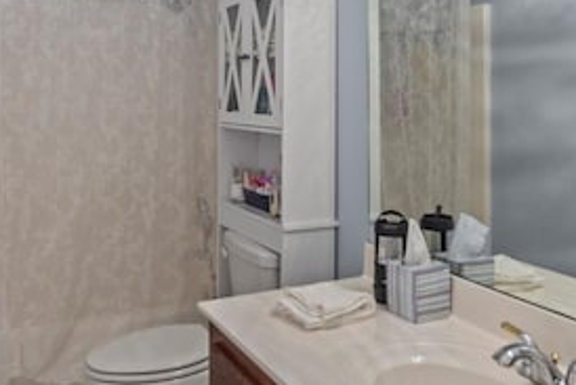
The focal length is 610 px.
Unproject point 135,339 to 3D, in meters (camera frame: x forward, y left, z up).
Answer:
(2.22, 0.54, -0.51)

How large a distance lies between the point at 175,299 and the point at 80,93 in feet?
3.20

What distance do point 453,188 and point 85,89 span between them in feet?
5.07

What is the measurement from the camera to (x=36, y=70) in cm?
230

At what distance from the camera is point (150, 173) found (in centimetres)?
256

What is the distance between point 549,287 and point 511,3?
2.01 feet

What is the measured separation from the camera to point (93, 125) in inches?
95.5

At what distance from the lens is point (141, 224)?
2.57 meters

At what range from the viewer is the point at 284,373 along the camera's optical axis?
1209mm

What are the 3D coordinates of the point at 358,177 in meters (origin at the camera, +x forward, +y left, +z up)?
(1.89, -0.21, 0.05)

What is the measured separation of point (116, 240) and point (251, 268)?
70 cm

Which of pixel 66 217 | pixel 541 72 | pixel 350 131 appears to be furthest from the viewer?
pixel 66 217

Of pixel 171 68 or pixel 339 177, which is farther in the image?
pixel 171 68

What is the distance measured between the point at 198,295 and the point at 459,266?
148 cm

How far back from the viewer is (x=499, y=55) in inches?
54.1

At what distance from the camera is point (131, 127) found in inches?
98.1

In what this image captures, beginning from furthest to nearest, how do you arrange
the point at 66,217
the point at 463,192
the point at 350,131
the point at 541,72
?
the point at 66,217 > the point at 350,131 > the point at 463,192 > the point at 541,72

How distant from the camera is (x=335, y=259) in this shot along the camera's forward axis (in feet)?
6.64

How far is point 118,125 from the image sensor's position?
247 centimetres

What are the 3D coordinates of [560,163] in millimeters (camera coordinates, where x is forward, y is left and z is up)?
(1280, -555, 68)

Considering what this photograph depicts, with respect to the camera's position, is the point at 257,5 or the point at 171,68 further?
the point at 171,68

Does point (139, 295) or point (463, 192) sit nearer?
point (463, 192)

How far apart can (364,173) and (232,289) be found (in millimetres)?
794
